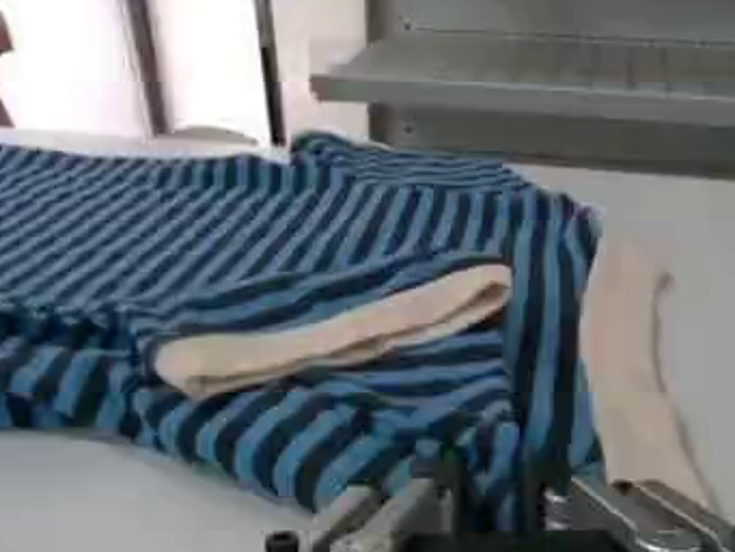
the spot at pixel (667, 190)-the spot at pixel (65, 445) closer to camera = The spot at pixel (65, 445)
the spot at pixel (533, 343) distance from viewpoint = 30.4 centimetres
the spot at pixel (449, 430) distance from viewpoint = 24.9 centimetres
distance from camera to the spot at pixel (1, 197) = 51.0 centimetres
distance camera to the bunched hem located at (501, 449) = 23.0 centimetres
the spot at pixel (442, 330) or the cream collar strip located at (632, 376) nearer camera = The cream collar strip located at (632, 376)
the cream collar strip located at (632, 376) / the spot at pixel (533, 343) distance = 4.7 centimetres
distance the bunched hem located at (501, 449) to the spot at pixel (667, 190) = 30.6 centimetres
